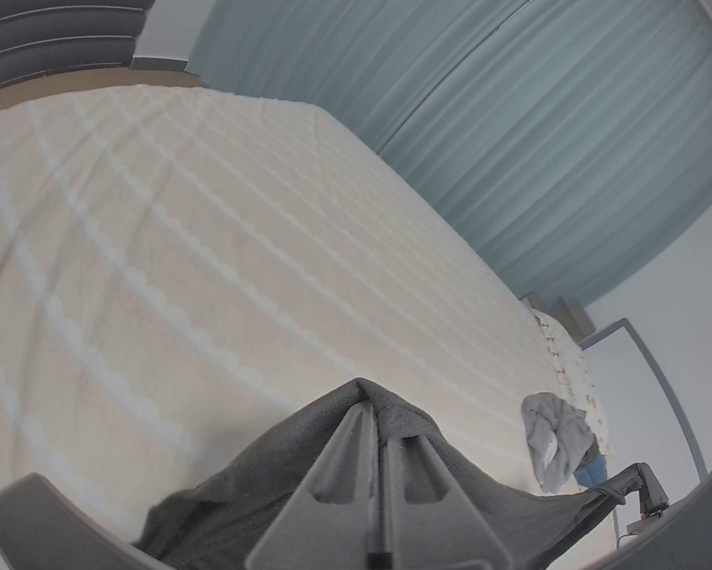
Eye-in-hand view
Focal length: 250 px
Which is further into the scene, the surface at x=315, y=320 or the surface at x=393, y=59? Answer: the surface at x=393, y=59
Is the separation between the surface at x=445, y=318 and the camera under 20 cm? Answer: no
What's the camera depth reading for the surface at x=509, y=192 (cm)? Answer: 112.7 cm
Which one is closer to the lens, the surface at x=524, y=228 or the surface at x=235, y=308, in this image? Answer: the surface at x=235, y=308
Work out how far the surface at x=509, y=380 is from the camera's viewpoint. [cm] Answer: 52.4 cm
